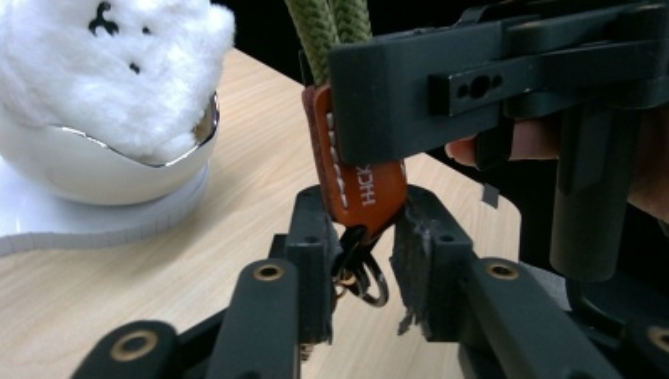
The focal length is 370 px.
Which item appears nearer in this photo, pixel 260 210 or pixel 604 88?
pixel 604 88

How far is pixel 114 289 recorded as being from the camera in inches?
8.79

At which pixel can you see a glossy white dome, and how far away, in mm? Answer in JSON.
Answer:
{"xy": [86, 163], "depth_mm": 194}

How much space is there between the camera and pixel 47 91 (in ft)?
0.574

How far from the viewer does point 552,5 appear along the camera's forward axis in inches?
4.64

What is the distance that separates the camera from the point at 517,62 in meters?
0.078

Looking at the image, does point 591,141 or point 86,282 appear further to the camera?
point 86,282

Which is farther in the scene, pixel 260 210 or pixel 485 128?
pixel 260 210

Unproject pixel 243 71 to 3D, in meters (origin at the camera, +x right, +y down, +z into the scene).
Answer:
(-0.124, -0.162, 0.496)

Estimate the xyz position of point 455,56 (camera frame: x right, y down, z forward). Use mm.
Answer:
(25, -28, 76)

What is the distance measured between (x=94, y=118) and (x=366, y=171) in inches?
7.36

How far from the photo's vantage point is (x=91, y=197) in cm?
21.5

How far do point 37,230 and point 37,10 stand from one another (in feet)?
0.416

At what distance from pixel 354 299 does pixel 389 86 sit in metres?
0.230

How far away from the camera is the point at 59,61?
17.9 centimetres

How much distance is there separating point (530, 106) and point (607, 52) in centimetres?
1.7

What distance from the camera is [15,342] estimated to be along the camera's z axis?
18.7cm

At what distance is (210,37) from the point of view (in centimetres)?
25.2
